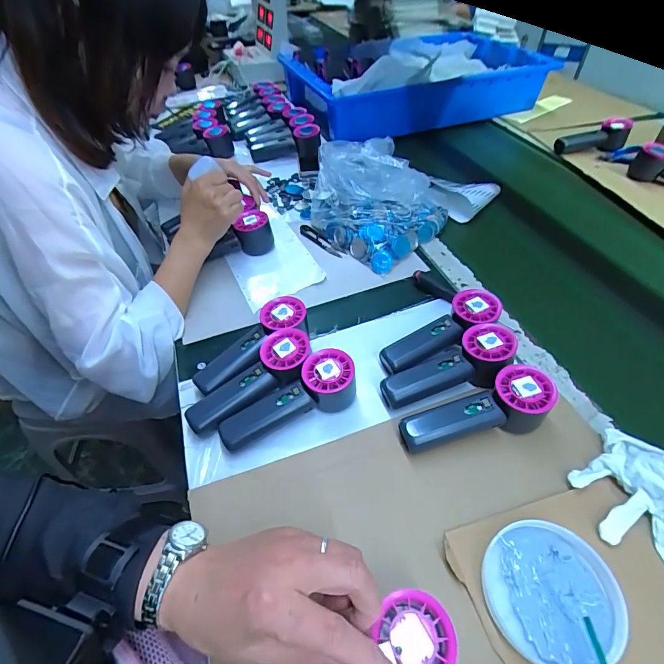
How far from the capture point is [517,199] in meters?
0.71

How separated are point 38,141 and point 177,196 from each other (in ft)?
1.15

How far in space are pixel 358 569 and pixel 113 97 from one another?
538 millimetres

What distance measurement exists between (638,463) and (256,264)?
54.3 centimetres

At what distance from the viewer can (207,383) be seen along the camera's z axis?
0.44m

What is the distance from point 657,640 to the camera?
0.955ft

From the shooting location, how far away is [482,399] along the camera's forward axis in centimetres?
39.5

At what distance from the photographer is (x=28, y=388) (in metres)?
0.61

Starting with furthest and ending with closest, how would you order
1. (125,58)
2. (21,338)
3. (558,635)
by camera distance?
(21,338) → (125,58) → (558,635)

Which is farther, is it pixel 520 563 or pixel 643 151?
pixel 643 151

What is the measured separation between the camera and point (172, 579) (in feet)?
0.87

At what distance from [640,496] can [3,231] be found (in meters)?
0.69

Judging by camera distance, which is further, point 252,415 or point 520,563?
point 252,415

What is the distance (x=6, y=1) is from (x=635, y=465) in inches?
29.44

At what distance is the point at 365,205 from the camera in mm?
651

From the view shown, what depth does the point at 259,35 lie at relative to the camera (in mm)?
1359

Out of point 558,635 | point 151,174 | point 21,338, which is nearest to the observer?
point 558,635

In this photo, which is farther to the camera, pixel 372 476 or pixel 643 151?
pixel 643 151

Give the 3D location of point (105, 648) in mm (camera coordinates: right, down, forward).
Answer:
(-159, 222, 270)

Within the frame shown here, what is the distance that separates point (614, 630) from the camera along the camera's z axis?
0.945 feet

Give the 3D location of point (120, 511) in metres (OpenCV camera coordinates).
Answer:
(-0.172, 0.146, 0.314)

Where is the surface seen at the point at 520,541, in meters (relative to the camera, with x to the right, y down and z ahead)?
(0.164, 0.182, 0.336)

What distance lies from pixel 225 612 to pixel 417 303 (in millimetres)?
422
